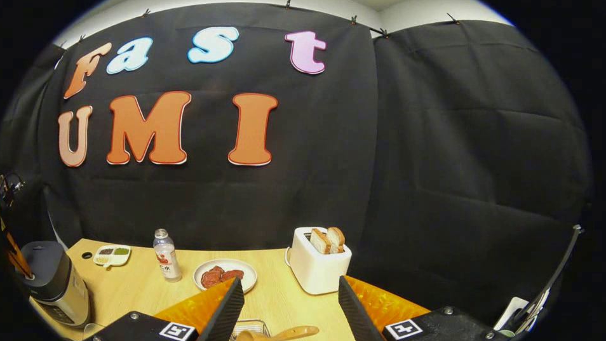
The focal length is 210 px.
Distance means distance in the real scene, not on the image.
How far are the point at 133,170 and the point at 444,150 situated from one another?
1168 millimetres

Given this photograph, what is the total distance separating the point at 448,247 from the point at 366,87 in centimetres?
85.1

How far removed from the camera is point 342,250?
0.502m

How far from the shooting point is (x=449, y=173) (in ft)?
1.904

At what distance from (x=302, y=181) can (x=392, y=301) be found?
2.429 ft

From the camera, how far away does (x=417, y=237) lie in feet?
2.147

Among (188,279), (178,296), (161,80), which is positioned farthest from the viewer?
(161,80)

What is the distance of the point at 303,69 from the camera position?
2.528ft

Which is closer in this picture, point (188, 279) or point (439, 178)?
point (188, 279)

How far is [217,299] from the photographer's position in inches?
3.74

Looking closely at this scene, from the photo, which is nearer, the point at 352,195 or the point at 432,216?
the point at 432,216

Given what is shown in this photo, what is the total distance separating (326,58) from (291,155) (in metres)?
0.547

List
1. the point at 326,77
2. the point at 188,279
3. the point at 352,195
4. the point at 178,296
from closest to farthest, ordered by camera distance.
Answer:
the point at 178,296, the point at 188,279, the point at 326,77, the point at 352,195

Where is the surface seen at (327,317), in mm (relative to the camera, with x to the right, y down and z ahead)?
(72, 420, 385)

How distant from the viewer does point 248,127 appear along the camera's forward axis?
2.388ft

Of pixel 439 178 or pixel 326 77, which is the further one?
pixel 326 77

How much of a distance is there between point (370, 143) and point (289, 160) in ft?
1.323

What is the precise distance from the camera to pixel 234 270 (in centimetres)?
55.8

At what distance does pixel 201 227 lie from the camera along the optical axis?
70.8cm

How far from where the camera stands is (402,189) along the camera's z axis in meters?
0.760

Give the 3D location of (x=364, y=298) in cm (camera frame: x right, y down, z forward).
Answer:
(4.1, 8.9, 10.0)

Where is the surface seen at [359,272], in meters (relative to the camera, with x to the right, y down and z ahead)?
(0.295, 0.573, 0.874)

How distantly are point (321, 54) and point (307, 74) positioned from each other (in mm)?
156
